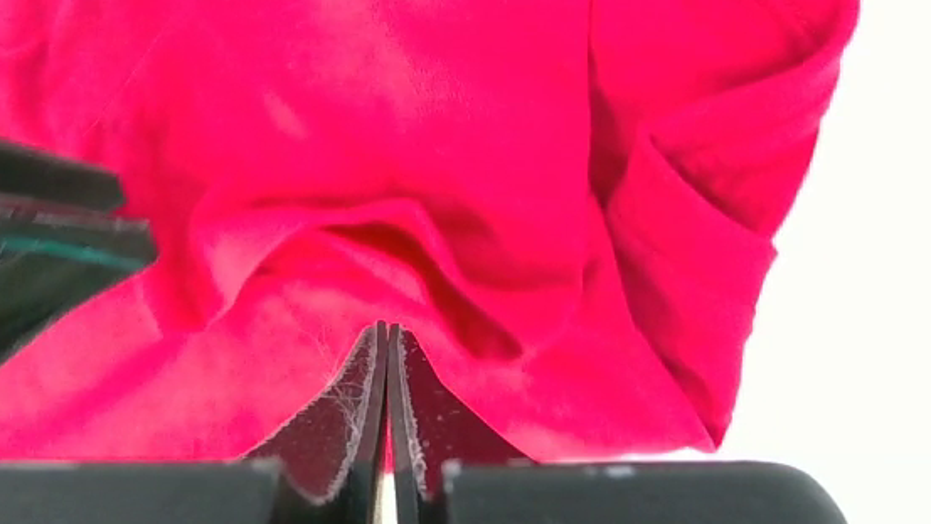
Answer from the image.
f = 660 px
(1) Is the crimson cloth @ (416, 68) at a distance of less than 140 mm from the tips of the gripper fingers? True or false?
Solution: true
